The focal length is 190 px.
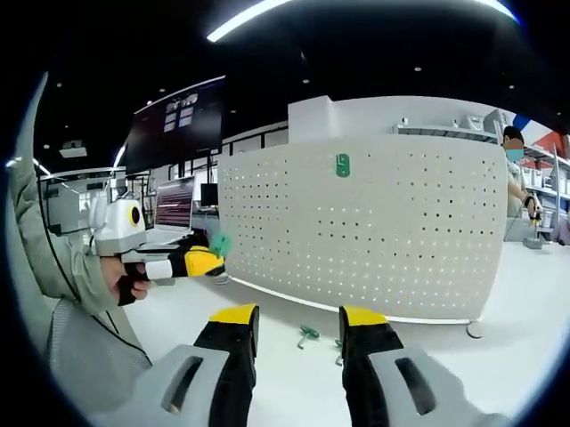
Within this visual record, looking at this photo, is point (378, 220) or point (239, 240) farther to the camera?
point (239, 240)

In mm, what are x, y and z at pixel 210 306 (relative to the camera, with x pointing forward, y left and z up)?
(392, 204, -214)

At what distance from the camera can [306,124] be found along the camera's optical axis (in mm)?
2727

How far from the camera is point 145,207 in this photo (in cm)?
317.1

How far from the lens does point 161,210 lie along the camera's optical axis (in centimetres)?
77.4

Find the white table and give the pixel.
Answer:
(285, 382)

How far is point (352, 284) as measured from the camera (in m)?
0.360

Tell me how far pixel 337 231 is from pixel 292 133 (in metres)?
2.883

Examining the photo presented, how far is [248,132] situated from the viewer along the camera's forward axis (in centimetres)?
408.2

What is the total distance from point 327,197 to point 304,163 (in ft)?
0.283

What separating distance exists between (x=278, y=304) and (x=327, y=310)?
0.117 metres

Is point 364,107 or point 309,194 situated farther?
point 364,107

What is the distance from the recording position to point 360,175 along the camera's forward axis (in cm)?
32.3

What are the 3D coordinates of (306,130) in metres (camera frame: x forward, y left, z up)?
(2.739, -0.192, 1.396)

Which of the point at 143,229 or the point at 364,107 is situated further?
the point at 364,107

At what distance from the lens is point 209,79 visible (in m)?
0.568

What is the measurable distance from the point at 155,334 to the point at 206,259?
0.891ft

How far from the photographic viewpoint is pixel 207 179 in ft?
16.266
